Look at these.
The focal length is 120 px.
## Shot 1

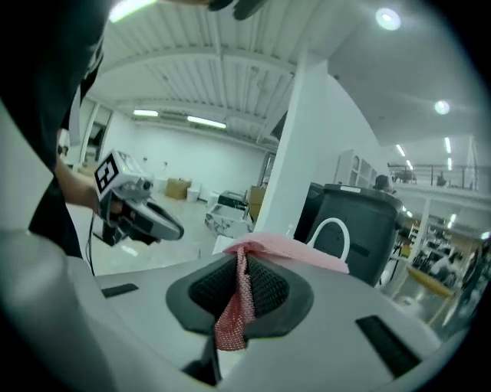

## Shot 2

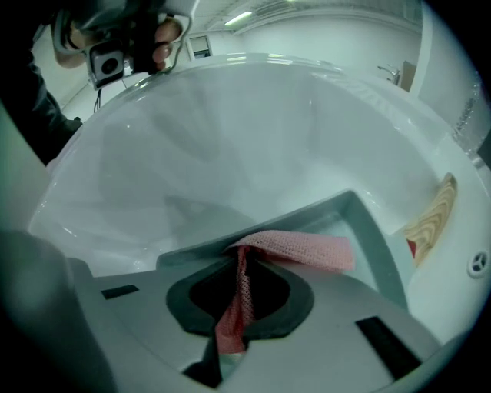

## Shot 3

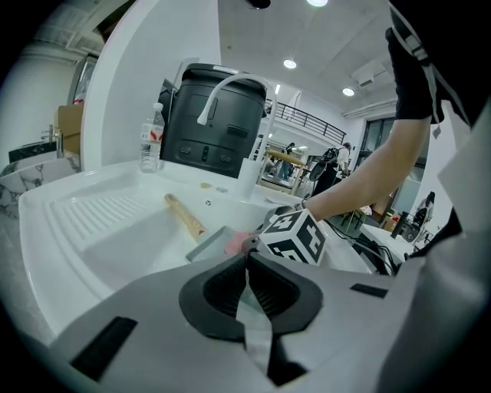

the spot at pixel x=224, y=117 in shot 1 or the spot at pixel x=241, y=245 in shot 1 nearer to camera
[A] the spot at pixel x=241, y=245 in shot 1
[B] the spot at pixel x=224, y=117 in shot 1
A
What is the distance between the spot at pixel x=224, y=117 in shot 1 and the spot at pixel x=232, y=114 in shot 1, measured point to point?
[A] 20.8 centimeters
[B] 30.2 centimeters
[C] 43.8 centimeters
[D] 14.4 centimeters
A
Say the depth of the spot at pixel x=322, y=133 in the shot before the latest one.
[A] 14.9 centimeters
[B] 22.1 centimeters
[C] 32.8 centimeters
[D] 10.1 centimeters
A
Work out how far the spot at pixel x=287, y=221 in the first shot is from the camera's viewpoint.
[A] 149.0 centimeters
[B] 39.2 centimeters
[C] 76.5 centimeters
C
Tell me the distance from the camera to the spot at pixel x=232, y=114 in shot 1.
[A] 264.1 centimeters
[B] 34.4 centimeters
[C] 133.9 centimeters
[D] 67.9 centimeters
A
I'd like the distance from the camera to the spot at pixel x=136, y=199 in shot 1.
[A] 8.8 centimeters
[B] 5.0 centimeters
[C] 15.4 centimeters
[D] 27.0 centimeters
C
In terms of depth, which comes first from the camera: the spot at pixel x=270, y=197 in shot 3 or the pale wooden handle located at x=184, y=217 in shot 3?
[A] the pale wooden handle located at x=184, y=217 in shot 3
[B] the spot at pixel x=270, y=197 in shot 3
A
